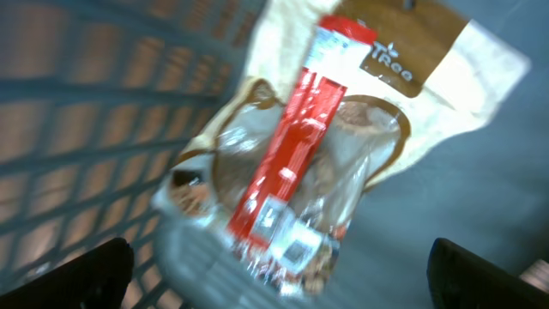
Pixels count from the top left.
In three-dimensional space, how far apart are the point at <87, 256> and the point at <214, 281> (cm)?
20.8 cm

Camera-to-point at <367, 18> range (cm)?
16.2 cm

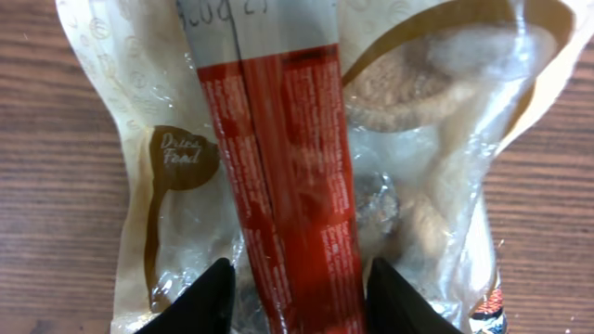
In three-dimensional space, how far apart are the point at <420, 64> and the point at <23, 67> (cm)?
11.9 cm

Camera-to-point at <323, 177> range (cm)?
6.7 cm

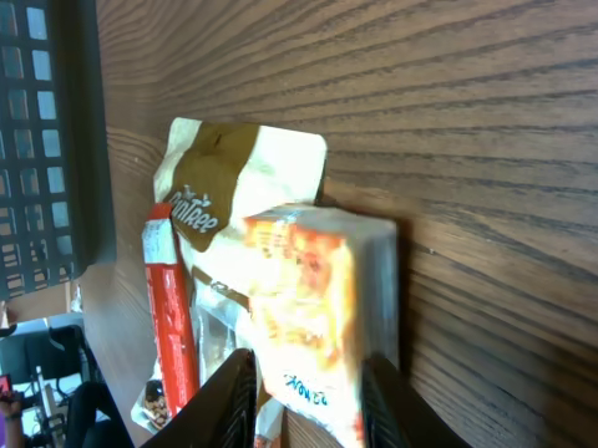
In three-dimensional space, how far apart are the point at <91, 336> and the point at <577, 304> (cm)?
78.9 cm

Camera-to-point at <577, 304> range (cm)?
9.1 cm

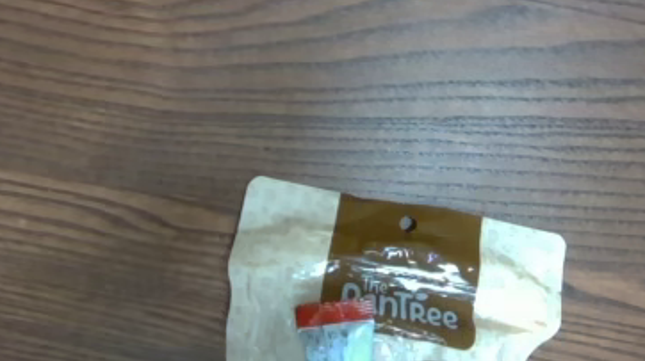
In three-dimensional space, how far apart are the point at <533, 329> and the point at <344, 57> (cm)?
15.3 cm

Camera-to-point at <136, 345> range (cm)?
27.7 cm

